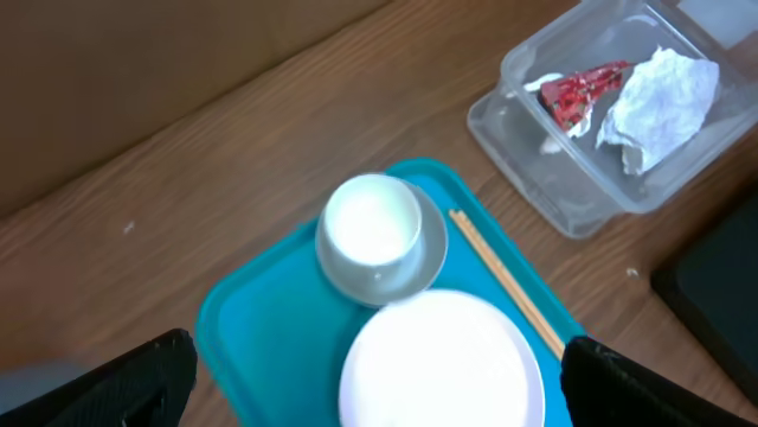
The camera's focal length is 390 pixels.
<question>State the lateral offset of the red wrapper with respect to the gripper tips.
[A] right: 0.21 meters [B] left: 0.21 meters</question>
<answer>[A]</answer>
